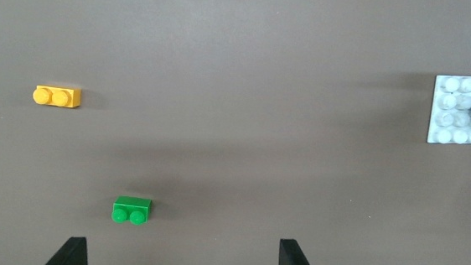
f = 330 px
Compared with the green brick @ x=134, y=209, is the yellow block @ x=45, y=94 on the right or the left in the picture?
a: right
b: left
b
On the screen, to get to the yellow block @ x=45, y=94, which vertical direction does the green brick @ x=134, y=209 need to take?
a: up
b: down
a
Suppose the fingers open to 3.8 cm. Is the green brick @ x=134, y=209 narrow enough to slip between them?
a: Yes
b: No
b
